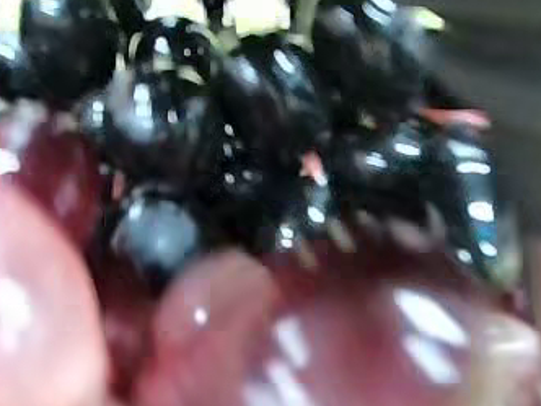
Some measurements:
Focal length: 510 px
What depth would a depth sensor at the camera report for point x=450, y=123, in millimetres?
The camera is separated from point x=450, y=123 by 105 millimeters.
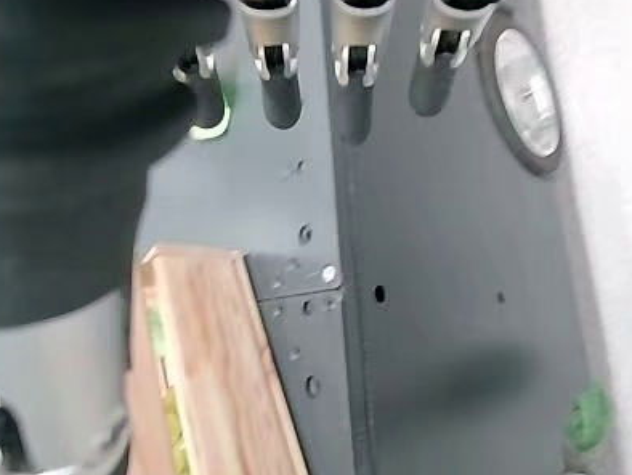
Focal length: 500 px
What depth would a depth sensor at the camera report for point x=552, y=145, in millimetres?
The camera is separated from point x=552, y=145 by 611 millimeters.
